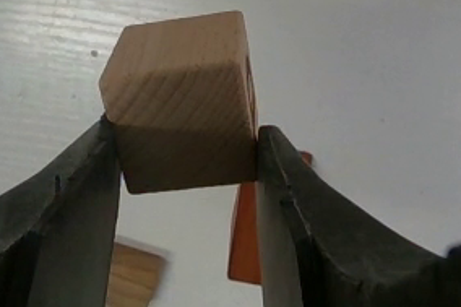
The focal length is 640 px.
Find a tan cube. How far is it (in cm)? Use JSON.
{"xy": [177, 95], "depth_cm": 13.2}
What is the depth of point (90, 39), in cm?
27.7
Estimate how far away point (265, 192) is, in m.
0.116
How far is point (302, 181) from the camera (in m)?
0.107
